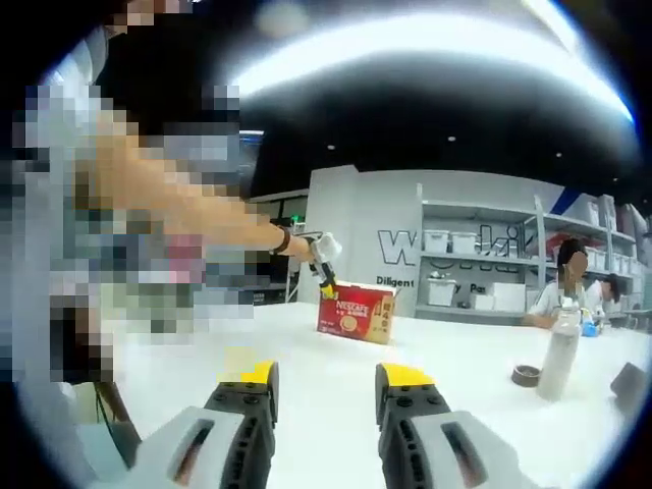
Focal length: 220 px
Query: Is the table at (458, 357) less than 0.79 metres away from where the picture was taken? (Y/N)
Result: Y
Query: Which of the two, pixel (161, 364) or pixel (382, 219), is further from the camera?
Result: pixel (382, 219)
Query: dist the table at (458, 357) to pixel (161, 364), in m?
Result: 0.73
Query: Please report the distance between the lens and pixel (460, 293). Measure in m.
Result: 2.39
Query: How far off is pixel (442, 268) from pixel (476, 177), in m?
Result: 1.47
